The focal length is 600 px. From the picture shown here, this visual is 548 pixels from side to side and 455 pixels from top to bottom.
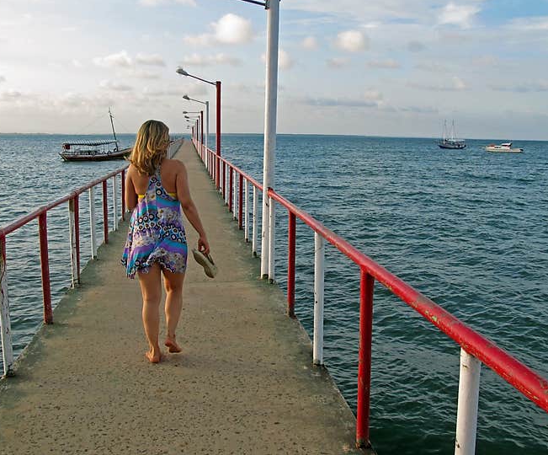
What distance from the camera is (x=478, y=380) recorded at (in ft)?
7.17

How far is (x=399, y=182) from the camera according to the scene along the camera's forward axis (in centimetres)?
4734

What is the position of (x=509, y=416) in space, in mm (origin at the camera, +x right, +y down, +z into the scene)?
(2923, 2346, 7463)

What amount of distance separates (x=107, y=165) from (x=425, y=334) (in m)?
60.4

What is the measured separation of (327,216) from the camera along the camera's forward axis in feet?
87.7

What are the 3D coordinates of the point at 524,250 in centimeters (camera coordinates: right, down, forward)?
(802, 74, 1934)

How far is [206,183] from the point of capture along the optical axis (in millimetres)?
18570

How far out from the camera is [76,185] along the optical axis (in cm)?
4007

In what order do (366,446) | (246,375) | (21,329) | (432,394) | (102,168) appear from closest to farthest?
(366,446)
(246,375)
(432,394)
(21,329)
(102,168)

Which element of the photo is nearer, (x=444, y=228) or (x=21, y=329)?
(x=21, y=329)

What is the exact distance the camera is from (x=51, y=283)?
1194 centimetres

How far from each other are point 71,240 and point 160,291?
260 centimetres

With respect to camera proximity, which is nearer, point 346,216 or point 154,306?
point 154,306

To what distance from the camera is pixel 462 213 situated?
28631 mm

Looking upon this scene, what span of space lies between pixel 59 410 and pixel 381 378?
5554 millimetres

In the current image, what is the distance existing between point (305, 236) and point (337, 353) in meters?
11.0

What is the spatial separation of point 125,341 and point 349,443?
2.15 m

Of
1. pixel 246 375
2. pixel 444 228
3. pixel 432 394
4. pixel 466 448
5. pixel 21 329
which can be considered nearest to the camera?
pixel 466 448

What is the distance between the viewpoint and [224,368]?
413cm

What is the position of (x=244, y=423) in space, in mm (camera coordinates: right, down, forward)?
(-166, 1101, 3356)

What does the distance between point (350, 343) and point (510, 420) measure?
2713 mm

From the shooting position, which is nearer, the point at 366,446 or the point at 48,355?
the point at 366,446

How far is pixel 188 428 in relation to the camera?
328cm
